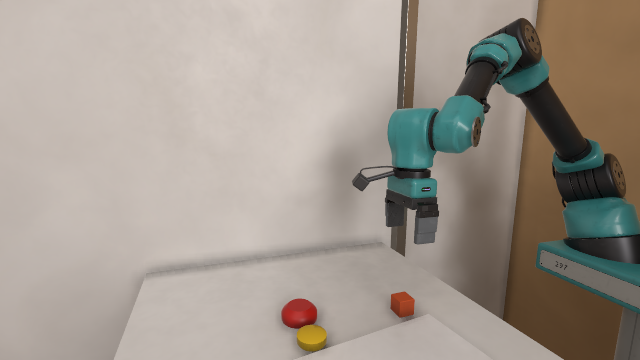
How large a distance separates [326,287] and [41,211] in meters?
0.658

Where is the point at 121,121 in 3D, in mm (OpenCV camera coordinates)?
(-456, -134, 727)

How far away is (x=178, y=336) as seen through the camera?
558mm

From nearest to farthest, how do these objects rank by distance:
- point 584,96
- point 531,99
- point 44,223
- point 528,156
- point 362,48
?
point 44,223 → point 531,99 → point 362,48 → point 584,96 → point 528,156

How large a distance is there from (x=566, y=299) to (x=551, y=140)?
2.837 ft

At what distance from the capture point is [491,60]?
625 mm

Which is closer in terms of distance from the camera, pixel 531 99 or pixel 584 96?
pixel 531 99

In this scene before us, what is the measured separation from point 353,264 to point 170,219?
48.8 cm

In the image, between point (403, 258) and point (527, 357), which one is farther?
point (403, 258)

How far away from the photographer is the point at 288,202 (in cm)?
89.7

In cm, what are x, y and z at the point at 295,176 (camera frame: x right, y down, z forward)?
(-6.9, -1.0, 89.2)

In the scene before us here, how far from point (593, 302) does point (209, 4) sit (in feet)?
5.458

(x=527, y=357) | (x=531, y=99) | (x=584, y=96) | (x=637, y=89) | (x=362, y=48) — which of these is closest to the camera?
(x=527, y=357)

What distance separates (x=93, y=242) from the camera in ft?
2.448

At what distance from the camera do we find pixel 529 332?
148.0 centimetres

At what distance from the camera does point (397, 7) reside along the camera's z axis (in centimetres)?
91.9

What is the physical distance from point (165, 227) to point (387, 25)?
823mm

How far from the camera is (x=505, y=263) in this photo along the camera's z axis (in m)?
1.554

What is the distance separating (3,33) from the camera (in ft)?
2.081

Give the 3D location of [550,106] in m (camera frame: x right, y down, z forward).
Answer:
(0.569, -0.181, 0.781)

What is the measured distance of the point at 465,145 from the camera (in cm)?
52.4

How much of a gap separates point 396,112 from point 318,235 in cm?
48.8

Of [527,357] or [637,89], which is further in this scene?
[637,89]
